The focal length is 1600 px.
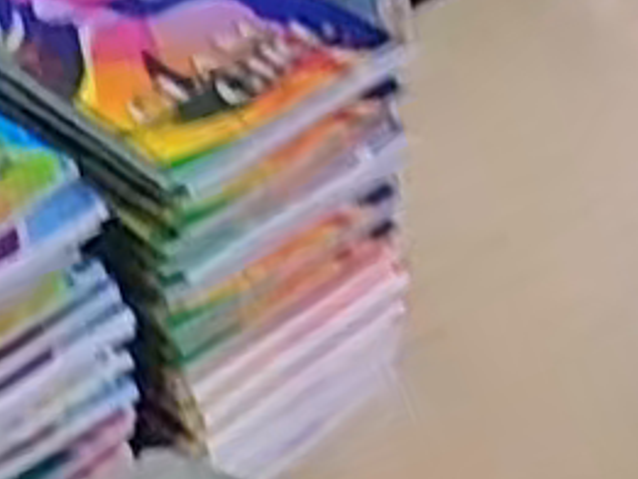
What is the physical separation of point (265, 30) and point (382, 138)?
3.11 inches

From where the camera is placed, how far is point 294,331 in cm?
82.9

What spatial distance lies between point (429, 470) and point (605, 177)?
22.9 centimetres

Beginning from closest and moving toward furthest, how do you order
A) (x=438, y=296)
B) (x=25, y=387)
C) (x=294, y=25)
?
(x=25, y=387)
(x=294, y=25)
(x=438, y=296)

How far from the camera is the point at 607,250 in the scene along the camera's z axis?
94.7 centimetres

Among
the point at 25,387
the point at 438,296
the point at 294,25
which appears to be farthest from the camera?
the point at 438,296

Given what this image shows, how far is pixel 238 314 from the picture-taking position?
77.9 cm

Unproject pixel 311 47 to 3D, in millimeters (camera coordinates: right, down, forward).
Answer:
(-3, -93, 775)

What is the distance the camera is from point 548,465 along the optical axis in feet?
2.91

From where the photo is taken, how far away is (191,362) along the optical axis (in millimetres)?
771

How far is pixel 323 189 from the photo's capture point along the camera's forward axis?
0.78 metres

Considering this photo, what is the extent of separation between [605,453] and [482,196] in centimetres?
16.8

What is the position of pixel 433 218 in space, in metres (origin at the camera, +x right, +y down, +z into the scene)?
(0.068, -0.013, 0.961)

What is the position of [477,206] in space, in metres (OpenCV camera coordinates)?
(0.094, -0.020, 0.965)

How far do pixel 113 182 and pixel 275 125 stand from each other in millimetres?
79

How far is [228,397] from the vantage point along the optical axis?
2.657 feet

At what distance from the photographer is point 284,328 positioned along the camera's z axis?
32.35 inches

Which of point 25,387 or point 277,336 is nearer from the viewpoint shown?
point 25,387

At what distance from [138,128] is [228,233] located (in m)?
0.06

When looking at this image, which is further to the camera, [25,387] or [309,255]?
[309,255]

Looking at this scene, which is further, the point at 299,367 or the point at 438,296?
the point at 438,296

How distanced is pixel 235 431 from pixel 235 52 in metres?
0.20

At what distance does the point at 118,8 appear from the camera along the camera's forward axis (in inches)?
31.69
